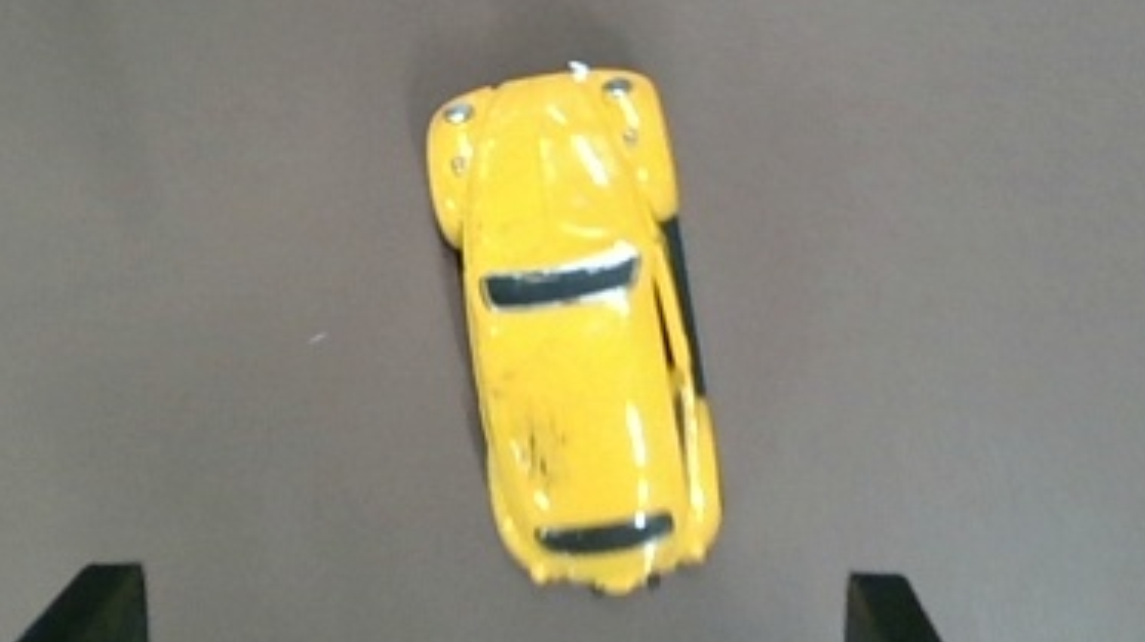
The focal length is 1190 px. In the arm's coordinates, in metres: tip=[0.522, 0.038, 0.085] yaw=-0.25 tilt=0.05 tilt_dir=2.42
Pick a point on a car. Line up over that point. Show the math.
Car: pixel (578, 370)
Spot straight below the gripper: (536, 459)
Gap right in the picture ≈ 0.008 m
Gap up in the picture ≈ 0.018 m
Picture right, in the arm's axes = (cos(yaw), sin(yaw)) = (cos(-0.25), sin(-0.25)) = (0.969, -0.247)
Picture up, in the arm's axes = (-sin(yaw), cos(yaw)) = (0.247, 0.969)
Move = gap right × picture right + gap up × picture up = 0.008 × (0.969, -0.247) + 0.018 × (0.247, 0.969) = (0.012, 0.015) m
Target = tip + move = (0.522, 0.038) + (0.012, 0.015) = (0.534, 0.053) m
Length of the move = √(0.012² + 0.015²) = 0.019 m
Lined up before the move (within 0.02 m)? 0.019 < 0.02, so yes
